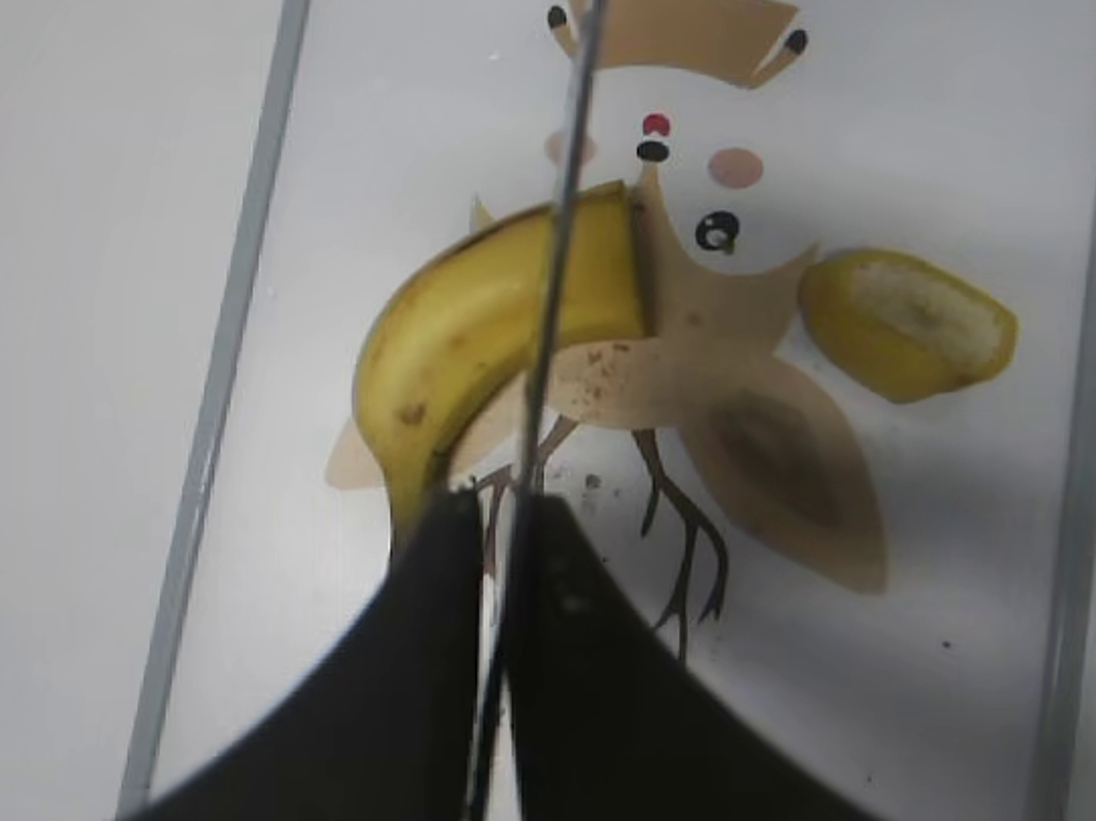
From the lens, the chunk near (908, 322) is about 22.5 cm away.
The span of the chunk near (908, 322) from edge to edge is 3.3 cm.
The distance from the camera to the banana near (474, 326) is 23.4 cm.
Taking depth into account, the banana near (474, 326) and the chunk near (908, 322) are 9.8 cm apart.
